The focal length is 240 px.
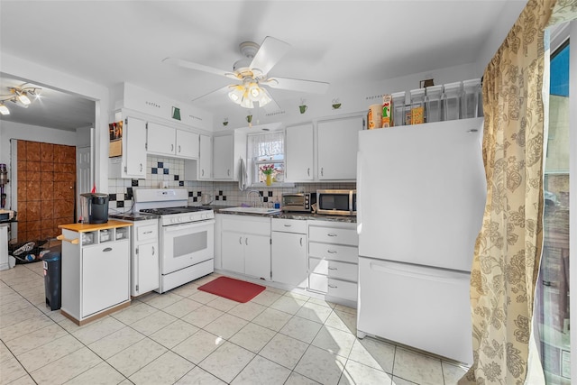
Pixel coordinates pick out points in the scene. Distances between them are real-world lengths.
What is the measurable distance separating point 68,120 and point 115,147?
261 cm

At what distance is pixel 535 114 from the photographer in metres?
1.02

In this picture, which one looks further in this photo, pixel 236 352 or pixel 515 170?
pixel 236 352

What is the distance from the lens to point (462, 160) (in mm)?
1650

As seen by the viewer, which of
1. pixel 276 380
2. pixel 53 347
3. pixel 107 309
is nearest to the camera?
pixel 276 380

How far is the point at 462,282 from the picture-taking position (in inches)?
65.5

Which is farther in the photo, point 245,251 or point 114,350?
point 245,251

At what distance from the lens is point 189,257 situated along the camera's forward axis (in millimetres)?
3107

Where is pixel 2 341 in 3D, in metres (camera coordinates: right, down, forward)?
(-2.33, 1.21, 1.95)

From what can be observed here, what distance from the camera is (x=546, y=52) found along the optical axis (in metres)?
1.00

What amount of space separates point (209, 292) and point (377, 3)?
3176mm

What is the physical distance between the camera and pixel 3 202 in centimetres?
420

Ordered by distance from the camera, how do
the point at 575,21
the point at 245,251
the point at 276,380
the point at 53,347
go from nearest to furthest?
the point at 575,21 < the point at 276,380 < the point at 53,347 < the point at 245,251

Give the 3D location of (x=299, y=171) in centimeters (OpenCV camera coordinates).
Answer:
(15, -28, 323)

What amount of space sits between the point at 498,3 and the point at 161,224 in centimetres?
352

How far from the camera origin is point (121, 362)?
173cm

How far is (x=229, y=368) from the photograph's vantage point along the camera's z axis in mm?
1698

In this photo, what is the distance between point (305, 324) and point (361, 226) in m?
1.08

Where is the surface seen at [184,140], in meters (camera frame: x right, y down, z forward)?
(-1.56, -0.78, 3.59)

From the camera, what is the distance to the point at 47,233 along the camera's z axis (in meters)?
4.77

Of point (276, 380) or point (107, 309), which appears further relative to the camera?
point (107, 309)

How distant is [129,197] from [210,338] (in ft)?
7.34

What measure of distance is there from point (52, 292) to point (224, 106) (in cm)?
305
